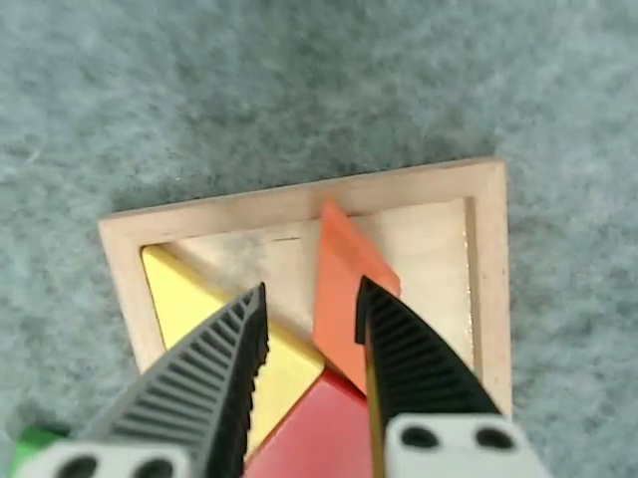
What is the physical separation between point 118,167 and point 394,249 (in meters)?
0.092

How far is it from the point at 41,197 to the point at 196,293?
58 mm

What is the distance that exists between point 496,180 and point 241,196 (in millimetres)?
77

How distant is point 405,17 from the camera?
13.1 centimetres

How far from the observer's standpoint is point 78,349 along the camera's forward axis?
157 millimetres

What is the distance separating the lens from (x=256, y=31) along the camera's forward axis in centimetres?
13.2

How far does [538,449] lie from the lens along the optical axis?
173 mm

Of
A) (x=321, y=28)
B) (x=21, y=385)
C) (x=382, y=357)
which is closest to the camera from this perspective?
(x=382, y=357)

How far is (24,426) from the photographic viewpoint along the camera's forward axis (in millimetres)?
168

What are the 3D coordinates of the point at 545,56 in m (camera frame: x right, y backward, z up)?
(0.070, -0.134, 0.052)

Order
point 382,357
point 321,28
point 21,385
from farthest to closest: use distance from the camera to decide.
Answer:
point 21,385 → point 321,28 → point 382,357

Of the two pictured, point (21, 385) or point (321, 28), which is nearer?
point (321, 28)

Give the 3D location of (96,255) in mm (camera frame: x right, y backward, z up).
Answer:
(-69, -149, -7)

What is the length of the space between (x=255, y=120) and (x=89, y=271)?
7.4 centimetres

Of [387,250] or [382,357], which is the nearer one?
[382,357]

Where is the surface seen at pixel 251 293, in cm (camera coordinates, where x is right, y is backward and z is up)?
(-1.5, -11.8, -1.6)

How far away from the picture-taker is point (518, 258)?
15.2 cm

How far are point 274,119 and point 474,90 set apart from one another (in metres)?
0.060

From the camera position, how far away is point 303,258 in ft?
0.484

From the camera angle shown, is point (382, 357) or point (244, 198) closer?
point (382, 357)

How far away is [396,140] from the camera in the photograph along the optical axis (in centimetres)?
14.1

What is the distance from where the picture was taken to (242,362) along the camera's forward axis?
3.85 inches
